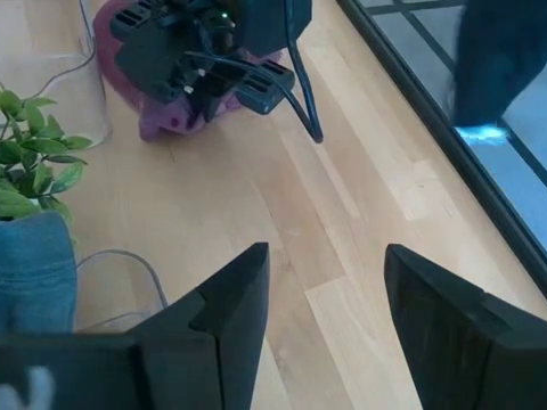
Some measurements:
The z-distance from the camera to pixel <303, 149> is 42.8 centimeters.
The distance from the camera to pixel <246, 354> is 7.9 centimeters.
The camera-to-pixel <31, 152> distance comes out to 24.7 centimeters.
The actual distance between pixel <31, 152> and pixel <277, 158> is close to 23.5 centimeters.
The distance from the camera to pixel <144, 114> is 38.1 centimeters.
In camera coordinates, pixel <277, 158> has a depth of 41.7 centimeters.
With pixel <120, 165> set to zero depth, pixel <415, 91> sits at 8.6 centimeters.
